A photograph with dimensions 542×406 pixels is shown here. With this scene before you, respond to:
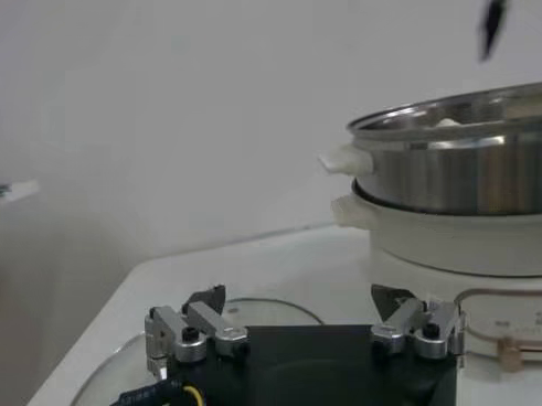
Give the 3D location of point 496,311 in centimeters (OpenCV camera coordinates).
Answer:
(19.4, 9.4, 30.4)

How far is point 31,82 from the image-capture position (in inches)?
26.16

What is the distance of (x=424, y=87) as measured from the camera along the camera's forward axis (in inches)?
25.92

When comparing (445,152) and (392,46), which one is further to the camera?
(392,46)

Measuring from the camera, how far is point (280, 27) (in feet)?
2.069

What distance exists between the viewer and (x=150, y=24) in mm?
633

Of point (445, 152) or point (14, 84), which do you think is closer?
point (445, 152)

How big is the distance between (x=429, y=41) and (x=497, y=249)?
0.483 meters

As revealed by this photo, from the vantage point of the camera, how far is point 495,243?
28.7 cm

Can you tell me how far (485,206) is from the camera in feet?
0.914

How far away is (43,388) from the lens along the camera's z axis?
0.425m

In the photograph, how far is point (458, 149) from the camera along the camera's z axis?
0.905 feet

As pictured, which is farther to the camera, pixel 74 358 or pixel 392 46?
pixel 392 46

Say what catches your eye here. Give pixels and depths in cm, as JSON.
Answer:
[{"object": "steamer", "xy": [499, 155], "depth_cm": 26.2}]

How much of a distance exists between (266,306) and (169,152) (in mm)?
366

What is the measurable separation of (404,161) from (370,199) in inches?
2.73

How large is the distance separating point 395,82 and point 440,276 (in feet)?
1.451

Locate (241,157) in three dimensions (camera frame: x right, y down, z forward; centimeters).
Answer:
(-5.7, -8.8, 70.0)
